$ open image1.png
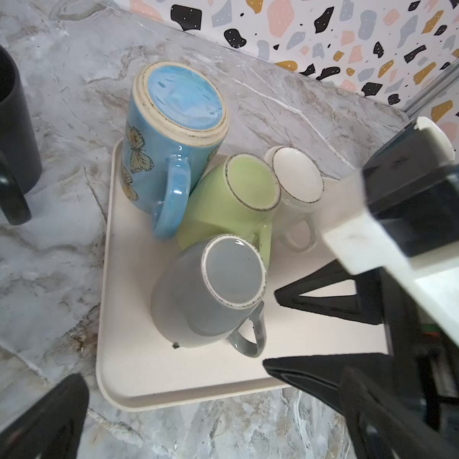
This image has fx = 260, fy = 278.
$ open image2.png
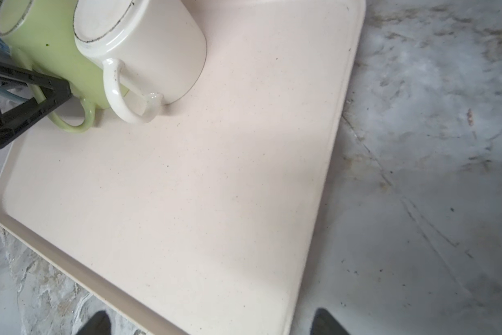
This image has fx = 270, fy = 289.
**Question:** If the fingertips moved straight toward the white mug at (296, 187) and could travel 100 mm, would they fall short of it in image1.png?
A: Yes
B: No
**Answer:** A: Yes

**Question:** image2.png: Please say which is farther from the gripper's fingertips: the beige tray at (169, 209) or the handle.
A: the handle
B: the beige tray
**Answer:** A: the handle

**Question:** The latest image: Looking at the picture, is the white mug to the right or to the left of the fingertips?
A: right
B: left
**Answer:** B: left

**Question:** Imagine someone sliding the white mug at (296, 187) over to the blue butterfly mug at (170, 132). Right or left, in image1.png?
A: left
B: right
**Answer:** A: left

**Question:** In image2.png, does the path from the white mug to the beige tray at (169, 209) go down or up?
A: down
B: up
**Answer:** A: down

